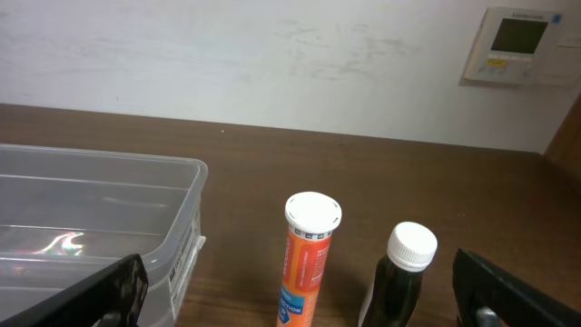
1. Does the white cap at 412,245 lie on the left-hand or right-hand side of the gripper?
Right.
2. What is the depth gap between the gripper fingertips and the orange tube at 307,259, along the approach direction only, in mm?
Approx. 64 millimeters.
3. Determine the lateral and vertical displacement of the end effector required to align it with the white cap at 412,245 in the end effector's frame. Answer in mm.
79 millimeters right, 55 millimeters down.
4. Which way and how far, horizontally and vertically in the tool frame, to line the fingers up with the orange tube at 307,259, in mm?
11 millimeters right, 54 millimeters down.
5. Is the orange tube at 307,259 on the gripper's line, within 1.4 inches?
Nope.
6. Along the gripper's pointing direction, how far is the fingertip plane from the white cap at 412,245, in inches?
Approx. 3.0 inches.
